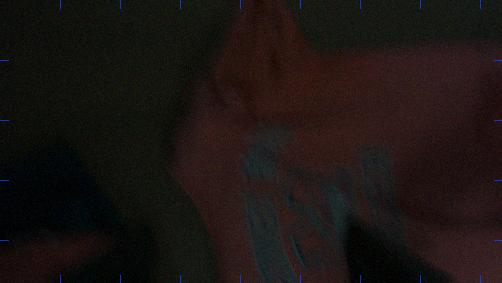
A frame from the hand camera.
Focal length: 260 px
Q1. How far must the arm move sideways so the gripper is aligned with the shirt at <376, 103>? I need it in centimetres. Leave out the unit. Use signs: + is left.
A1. -19.1

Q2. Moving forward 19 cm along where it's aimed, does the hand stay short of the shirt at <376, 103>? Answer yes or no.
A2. Yes

